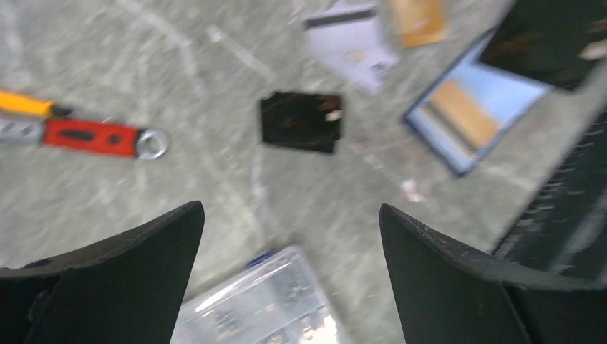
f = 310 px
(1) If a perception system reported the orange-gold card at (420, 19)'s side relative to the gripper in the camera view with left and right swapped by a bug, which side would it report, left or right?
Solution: left
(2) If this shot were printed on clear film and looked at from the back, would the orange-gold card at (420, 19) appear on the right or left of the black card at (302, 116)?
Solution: left
